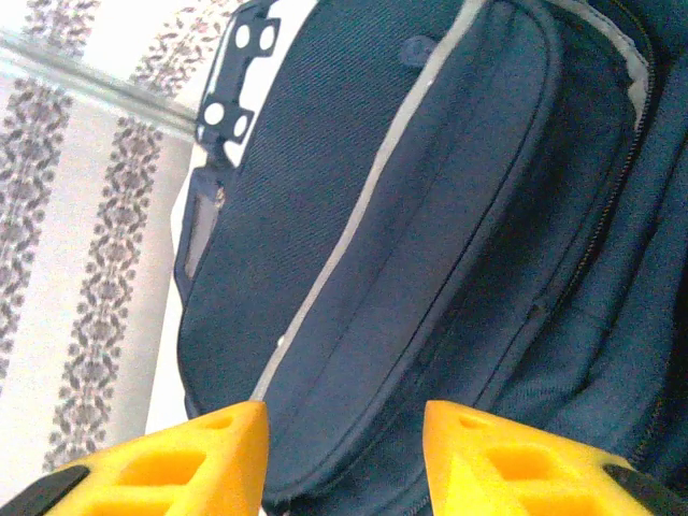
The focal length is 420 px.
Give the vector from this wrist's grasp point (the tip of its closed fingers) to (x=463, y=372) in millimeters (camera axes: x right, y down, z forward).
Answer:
(41, 3, 52)

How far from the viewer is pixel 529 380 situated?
0.463 ft

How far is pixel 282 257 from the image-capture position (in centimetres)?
21.1

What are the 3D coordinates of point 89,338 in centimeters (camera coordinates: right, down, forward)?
(-37.2, 11.0, 61.3)

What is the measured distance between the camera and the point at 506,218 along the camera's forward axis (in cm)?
14.3

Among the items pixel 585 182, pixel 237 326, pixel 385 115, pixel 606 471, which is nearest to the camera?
pixel 606 471

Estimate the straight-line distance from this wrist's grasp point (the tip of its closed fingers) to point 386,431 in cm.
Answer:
6.9

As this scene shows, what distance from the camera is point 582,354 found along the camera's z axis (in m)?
0.131

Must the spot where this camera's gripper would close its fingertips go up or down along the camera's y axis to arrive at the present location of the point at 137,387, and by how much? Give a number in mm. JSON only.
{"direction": "down", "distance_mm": 156}

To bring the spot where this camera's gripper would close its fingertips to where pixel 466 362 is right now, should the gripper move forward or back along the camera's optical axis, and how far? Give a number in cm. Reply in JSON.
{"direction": "forward", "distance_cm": 5.3}

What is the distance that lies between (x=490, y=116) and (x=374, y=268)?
0.069 m

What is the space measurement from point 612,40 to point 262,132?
16.6cm

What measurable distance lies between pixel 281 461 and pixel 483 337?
10.1 centimetres

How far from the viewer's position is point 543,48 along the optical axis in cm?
14.7

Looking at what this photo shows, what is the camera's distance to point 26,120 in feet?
1.930

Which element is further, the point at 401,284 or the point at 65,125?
the point at 65,125

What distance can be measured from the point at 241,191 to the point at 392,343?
0.439 ft

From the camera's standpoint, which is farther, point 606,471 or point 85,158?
point 85,158

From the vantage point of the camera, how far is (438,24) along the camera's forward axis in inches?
6.84

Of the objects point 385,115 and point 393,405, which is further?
point 385,115

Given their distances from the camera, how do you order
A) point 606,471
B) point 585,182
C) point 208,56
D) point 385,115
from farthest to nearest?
point 208,56, point 385,115, point 585,182, point 606,471

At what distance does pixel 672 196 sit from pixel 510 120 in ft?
0.178

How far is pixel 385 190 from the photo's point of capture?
6.59 inches

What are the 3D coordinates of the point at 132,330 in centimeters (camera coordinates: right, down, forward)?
(-32.7, 10.5, 65.0)

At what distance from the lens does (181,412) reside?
509 mm

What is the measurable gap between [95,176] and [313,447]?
63.4 centimetres

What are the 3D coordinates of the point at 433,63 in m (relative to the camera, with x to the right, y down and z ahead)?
(0.036, -0.079, 0.168)
